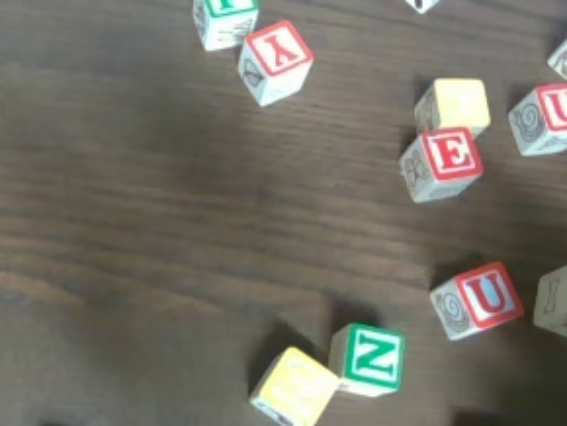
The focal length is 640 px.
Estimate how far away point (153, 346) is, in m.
0.34
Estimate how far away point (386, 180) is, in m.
0.38
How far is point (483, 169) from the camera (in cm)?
38.5
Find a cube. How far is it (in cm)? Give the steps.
Position in the image: (552, 116)
Opposite edges: (540, 86), (561, 149)
Apparent size = sqrt((561 - 540)**2 + (149 - 86)**2) = 66 px
Real size ~ 3.9 cm
Distance = focal length * real size / apparent size = 640 * 3.9 / 66 = 37.8 cm
